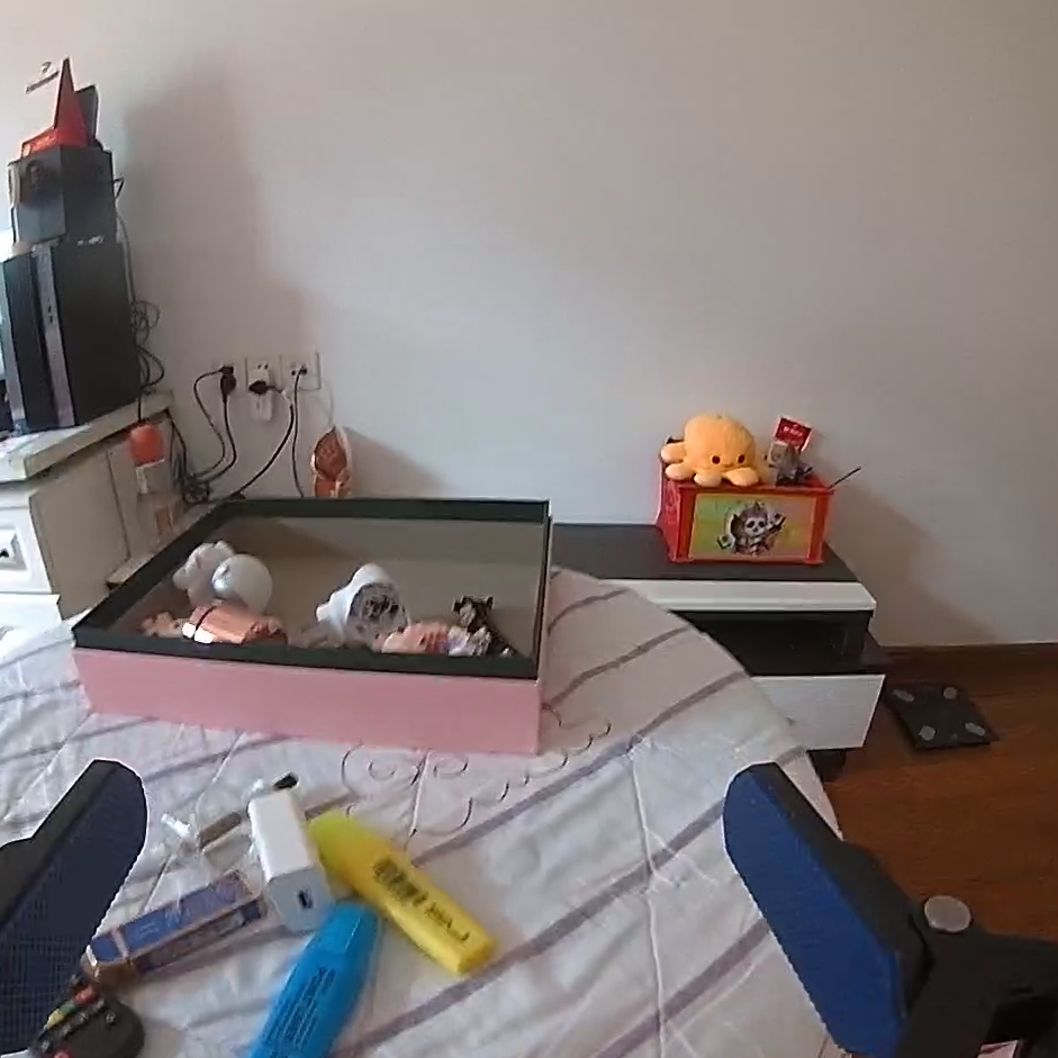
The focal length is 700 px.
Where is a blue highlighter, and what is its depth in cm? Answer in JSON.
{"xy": [320, 993], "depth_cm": 21.7}
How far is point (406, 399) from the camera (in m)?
1.452
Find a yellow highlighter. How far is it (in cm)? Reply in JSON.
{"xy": [352, 851], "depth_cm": 28.2}
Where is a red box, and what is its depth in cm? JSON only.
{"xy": [721, 526], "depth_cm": 124.6}
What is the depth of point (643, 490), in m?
1.458
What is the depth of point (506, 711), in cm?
34.7
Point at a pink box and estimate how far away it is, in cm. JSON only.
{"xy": [445, 551], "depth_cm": 56.9}
